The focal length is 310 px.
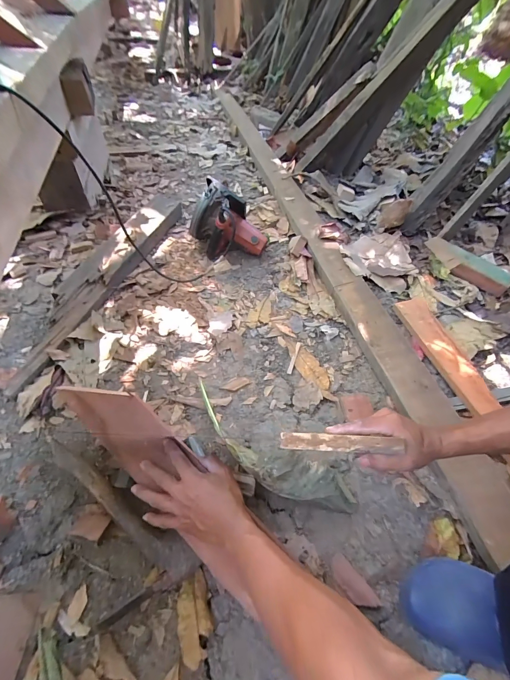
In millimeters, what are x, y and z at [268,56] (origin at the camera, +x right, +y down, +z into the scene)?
(91, -1869, 2012)

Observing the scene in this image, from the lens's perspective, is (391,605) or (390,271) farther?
(390,271)

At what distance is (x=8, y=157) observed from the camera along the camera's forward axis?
0.481 metres

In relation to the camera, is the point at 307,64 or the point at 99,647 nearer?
the point at 99,647

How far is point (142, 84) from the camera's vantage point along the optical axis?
218.7 centimetres

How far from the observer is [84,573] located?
463mm

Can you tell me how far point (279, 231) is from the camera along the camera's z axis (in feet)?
3.566

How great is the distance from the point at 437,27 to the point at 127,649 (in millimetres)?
1613

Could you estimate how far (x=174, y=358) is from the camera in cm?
72.3

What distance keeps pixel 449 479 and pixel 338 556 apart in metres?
0.238

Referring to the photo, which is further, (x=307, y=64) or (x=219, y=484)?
(x=307, y=64)

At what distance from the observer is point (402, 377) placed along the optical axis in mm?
659

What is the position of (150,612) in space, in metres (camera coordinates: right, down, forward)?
(-0.149, 0.391, 0.437)

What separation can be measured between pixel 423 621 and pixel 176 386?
1.832ft

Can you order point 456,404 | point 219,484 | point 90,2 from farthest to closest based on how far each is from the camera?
point 90,2 → point 456,404 → point 219,484

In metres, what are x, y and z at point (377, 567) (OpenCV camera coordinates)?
(0.198, 0.368, 0.494)

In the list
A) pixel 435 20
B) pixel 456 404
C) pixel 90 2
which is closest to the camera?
pixel 456 404

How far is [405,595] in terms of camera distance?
459mm

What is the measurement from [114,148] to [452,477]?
70.26 inches

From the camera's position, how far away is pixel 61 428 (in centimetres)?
59.8

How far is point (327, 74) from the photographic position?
1.289m

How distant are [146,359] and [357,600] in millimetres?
592

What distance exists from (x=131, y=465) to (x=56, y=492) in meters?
0.165
